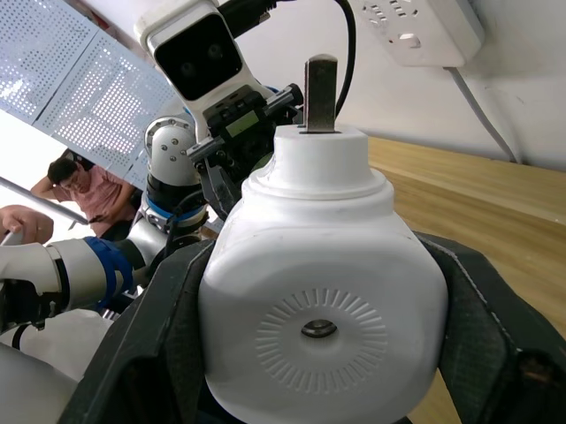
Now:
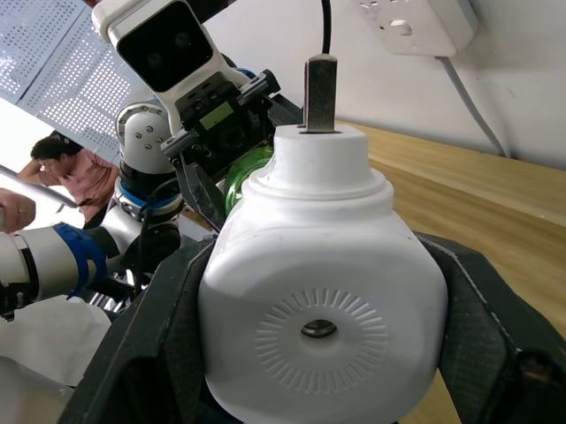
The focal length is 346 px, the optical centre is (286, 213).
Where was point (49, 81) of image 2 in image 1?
[63, 102]
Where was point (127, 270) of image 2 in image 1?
hidden
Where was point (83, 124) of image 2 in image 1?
[96, 143]
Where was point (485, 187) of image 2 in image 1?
[498, 193]
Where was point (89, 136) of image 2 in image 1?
[102, 153]
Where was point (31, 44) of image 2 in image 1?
[47, 67]
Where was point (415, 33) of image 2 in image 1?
[423, 45]
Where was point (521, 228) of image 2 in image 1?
[536, 233]
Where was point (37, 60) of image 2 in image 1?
[53, 82]
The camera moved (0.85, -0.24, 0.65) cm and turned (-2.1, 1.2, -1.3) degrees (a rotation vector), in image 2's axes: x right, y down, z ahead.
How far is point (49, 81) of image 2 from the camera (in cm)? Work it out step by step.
In image 1: (63, 102)
Lens distortion: too large to triangulate
Depth by eye ~ 95.7 cm
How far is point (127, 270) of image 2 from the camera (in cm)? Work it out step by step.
In image 1: hidden, so can't triangulate
Depth by eye ~ 37.2 cm
